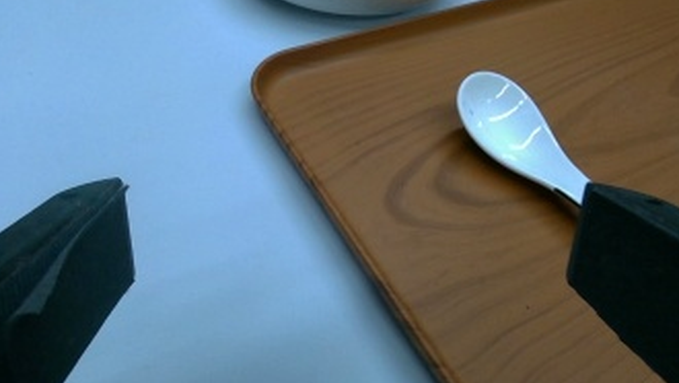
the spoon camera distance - 221 mm
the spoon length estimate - 78 mm
